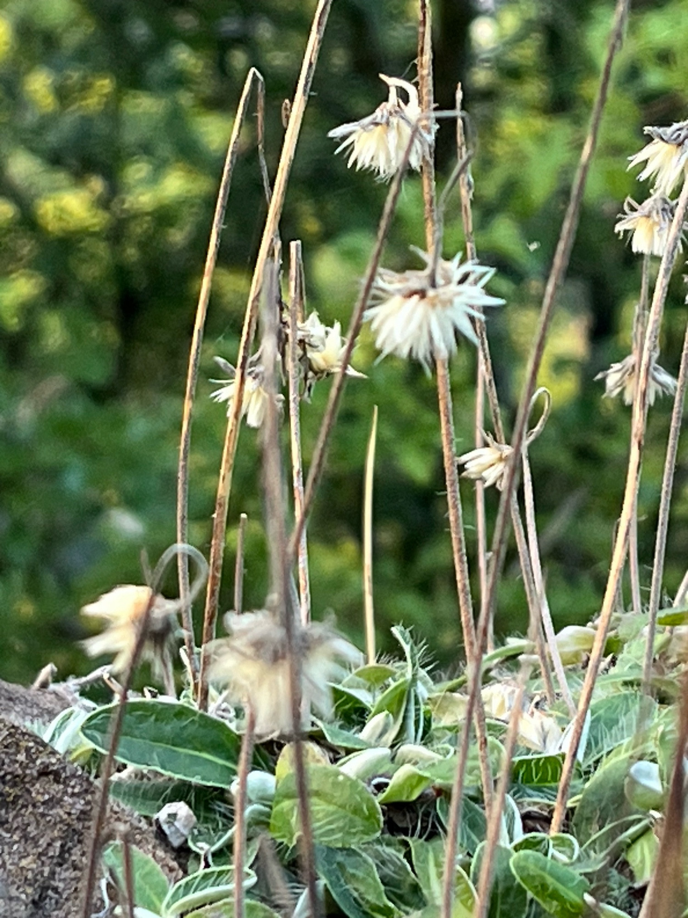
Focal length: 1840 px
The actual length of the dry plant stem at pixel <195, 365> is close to 13 cm.
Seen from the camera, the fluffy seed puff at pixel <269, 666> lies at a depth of 28 cm.
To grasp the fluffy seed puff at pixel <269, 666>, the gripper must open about 2 cm.
